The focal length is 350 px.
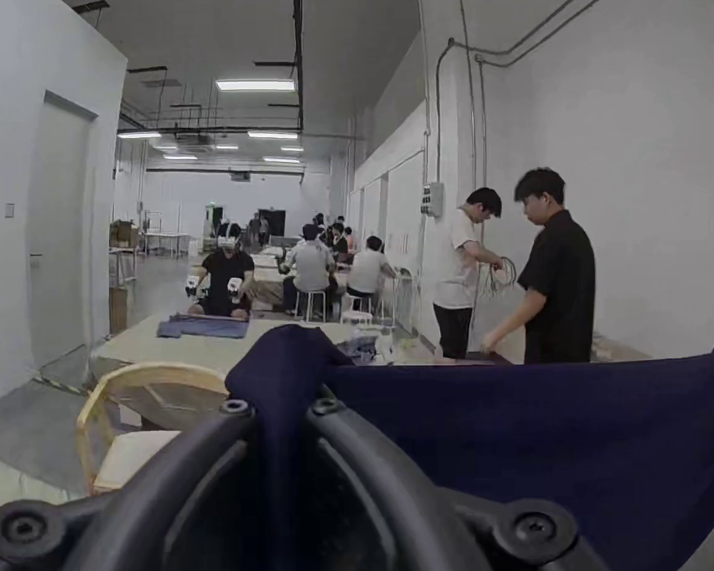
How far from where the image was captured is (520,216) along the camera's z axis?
3.260 meters

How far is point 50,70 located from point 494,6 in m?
4.503

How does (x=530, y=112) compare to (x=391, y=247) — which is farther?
(x=391, y=247)

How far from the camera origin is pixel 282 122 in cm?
705.2

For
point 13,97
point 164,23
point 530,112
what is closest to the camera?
point 13,97

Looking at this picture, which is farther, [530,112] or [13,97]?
[530,112]

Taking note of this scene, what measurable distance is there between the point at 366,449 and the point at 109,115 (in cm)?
382.5

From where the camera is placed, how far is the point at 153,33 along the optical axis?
4628mm

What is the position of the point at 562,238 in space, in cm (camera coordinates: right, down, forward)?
(93.4, -18.0, 142.7)

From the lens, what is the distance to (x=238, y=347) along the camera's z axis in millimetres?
2143

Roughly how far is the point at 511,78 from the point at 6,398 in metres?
5.288

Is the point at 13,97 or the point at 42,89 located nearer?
the point at 13,97

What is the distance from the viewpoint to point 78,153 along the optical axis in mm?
2249

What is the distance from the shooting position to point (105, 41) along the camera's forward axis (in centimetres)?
212.9

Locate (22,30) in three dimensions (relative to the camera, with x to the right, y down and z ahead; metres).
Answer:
(-2.127, -1.672, 1.102)

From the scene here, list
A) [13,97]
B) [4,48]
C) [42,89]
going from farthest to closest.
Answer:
[42,89] → [13,97] → [4,48]

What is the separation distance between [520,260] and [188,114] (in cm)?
729.3

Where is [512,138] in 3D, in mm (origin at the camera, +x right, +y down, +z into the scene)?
(1694, -1454, 3287)

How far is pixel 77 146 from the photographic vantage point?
221.9cm

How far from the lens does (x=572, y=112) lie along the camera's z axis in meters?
2.343

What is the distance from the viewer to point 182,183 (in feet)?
20.796

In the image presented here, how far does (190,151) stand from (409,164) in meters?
4.730

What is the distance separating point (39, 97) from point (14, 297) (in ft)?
4.955
